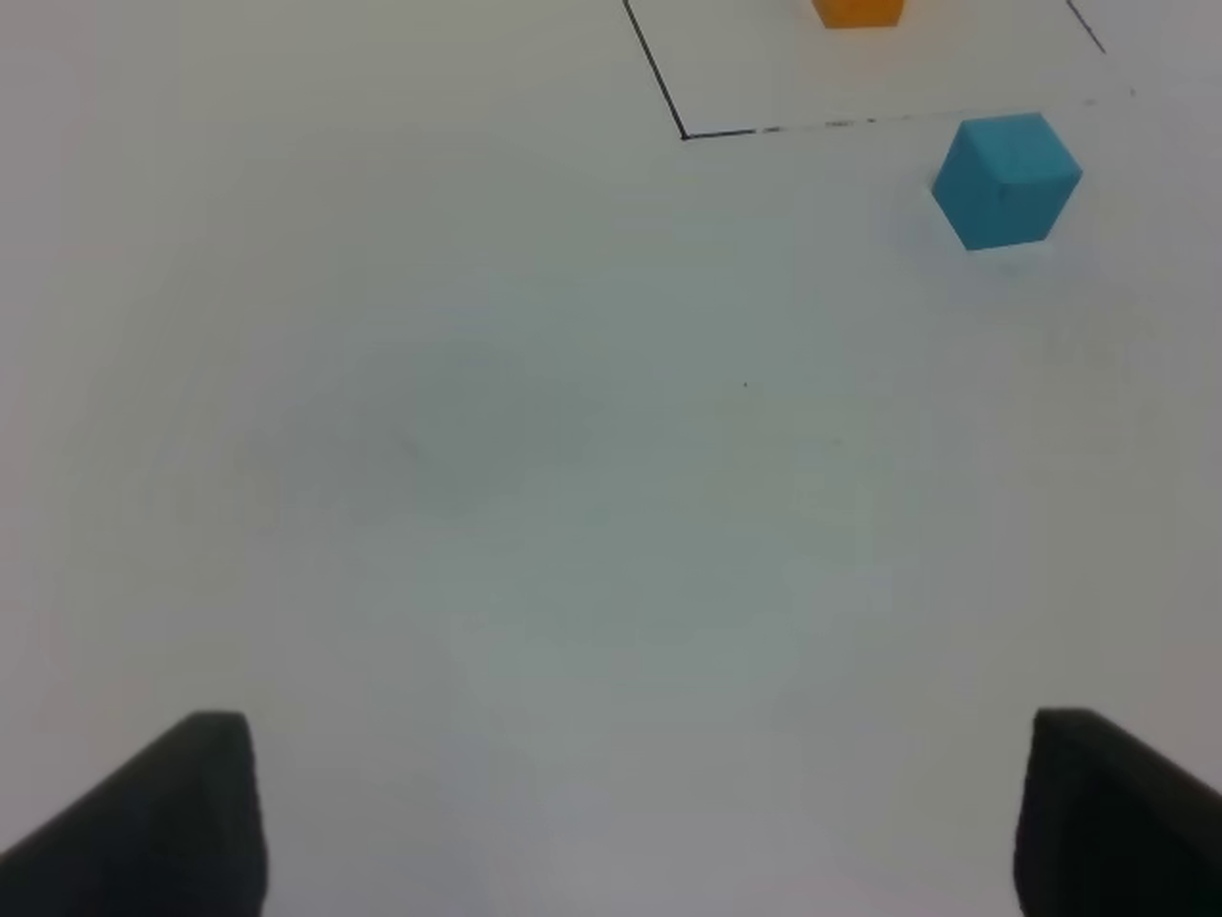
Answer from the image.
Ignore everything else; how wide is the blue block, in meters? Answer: 0.062 m
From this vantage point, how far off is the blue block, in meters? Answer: 0.472 m
